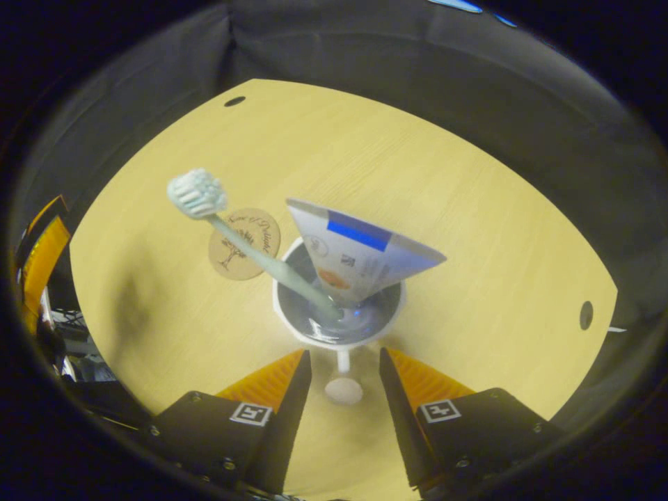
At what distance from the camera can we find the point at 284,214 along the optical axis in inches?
10.39

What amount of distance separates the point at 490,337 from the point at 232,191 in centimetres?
40.2

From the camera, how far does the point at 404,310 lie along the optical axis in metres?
0.22

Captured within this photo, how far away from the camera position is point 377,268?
70 millimetres

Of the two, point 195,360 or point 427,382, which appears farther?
point 195,360

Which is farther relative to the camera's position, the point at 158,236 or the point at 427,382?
the point at 158,236

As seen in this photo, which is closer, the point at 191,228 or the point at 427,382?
the point at 427,382

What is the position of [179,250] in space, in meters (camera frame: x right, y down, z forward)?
(-0.220, -0.001, 0.261)

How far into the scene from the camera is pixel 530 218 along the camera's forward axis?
0.801ft

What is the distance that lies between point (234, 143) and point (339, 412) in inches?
18.70

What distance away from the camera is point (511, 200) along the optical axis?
0.26 m

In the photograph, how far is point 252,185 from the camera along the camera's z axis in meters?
0.29

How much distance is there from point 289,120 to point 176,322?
0.41m

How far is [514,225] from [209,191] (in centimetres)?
35.2

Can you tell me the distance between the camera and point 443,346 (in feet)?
0.66

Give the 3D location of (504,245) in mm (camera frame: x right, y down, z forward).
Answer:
(226, -10, 234)

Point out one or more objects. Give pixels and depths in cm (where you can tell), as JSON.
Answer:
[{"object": "bench", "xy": [490, 229], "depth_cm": 24.3}, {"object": "toothbrush", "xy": [226, 223]}, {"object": "coaster", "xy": [233, 260], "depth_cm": 24.6}, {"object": "white cup", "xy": [339, 335]}]

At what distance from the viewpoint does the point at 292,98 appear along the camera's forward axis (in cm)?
37.3
